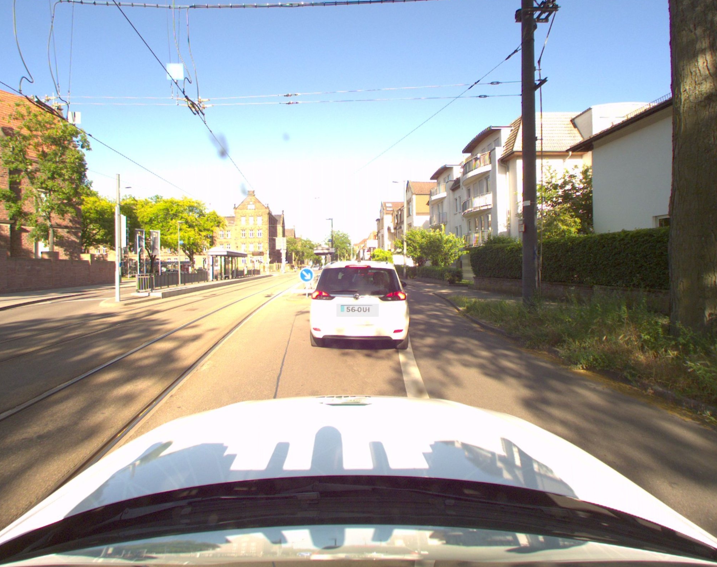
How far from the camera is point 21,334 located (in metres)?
8.17

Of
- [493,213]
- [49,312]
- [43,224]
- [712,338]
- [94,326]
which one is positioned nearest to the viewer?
[712,338]

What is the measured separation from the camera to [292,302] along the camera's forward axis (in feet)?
48.0

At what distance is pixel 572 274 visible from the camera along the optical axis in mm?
11973

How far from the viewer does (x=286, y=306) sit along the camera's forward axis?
1297 cm

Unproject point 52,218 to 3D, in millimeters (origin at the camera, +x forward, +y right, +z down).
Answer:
(34153, -32048, -6680)

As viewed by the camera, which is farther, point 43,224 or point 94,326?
point 43,224

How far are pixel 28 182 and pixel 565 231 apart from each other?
41008mm

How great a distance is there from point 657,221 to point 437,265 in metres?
14.6

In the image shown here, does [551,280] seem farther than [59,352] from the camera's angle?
Yes

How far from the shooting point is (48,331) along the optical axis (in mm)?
8518

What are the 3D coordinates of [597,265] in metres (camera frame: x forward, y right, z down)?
(10.82, 7.10, -0.55)

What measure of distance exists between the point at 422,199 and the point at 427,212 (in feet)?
6.50

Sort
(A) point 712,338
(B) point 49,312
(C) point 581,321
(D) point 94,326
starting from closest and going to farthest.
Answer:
(A) point 712,338 → (C) point 581,321 → (D) point 94,326 → (B) point 49,312

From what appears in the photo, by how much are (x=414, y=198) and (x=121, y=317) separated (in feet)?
143

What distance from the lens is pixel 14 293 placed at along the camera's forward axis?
2017cm

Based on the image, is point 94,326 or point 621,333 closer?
point 621,333

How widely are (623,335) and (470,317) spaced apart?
16.5ft

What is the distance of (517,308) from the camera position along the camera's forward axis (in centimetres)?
810

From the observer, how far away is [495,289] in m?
17.2

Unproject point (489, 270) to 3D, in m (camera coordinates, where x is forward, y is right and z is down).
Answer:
(17.60, 6.44, -0.68)

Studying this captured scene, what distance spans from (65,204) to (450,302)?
37.5m

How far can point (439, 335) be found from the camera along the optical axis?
25.7 ft
